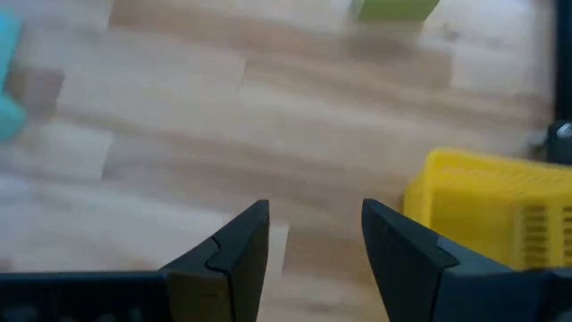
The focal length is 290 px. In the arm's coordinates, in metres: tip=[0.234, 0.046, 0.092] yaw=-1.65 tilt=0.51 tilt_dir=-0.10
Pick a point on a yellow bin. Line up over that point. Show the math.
Yellow bin: at (483, 201)
Spot straight below the gripper: (304, 208)
Offset right in the image ≈ 0.140 m
Offset up in the image ≈ 0.005 m
Image right, in the arm's axes = (cos(yaw), sin(yaw)) = (cos(-1.65), sin(-1.65)) = (-0.079, -0.997)
Image up, in the arm's axes = (-sin(yaw), cos(yaw)) = (0.997, -0.079)
Move = offset right × image right + offset up × image up = 0.140 × (-0.079, -0.997) + 0.005 × (0.997, -0.079) = (-0.006, -0.140) m
New position = tip + move = (0.234, 0.046) + (-0.006, -0.140) = (0.228, -0.094) m
Distance to move = √((-0.006)² + (-0.140)²) = 0.140 m
Lined up before the move (within 0.02 m)? 0.140 ≥ 0.02, so no
